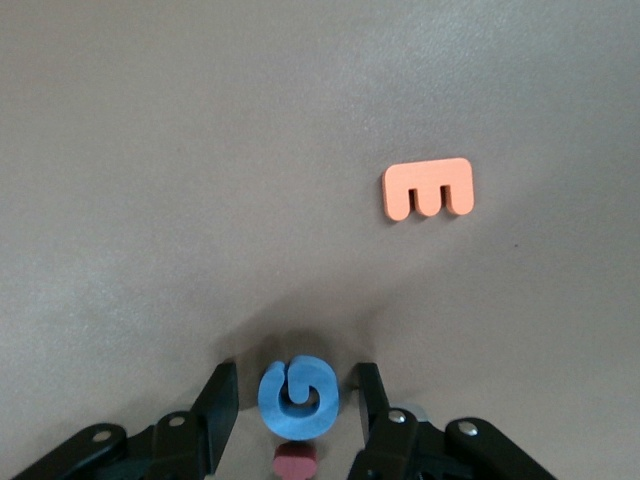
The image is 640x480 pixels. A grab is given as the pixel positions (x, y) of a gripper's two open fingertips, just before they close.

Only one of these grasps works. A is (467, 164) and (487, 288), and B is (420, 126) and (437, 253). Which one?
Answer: B

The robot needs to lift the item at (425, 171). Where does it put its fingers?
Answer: [[423, 130], [425, 245]]

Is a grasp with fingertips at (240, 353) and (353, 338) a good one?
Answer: No

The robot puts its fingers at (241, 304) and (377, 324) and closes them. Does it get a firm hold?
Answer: No

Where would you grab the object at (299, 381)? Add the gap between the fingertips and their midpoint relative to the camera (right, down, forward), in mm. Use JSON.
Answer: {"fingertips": [[232, 383], [365, 401]], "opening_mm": 53, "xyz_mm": [-9, 60, 152]}

